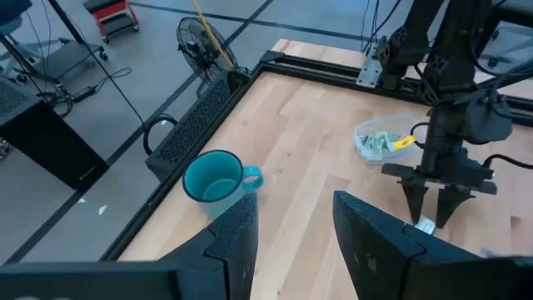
Need to know: does aligning with the handle require a leftward move of the jaws? Reply YES or NO. YES
Suppose you drive the end effector forward by 26 cm. Would you still come up short of the handle? Reply YES or NO. YES
